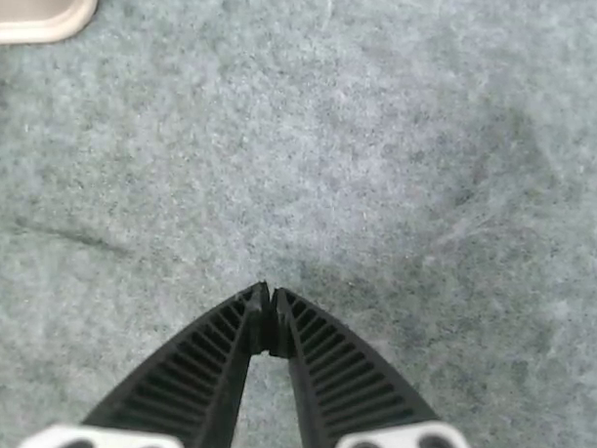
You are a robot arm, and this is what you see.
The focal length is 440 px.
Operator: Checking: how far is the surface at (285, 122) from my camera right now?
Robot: Around 16.5 cm.
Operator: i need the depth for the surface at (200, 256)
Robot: Around 15.4 cm.
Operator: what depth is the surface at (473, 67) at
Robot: Around 17.2 cm.
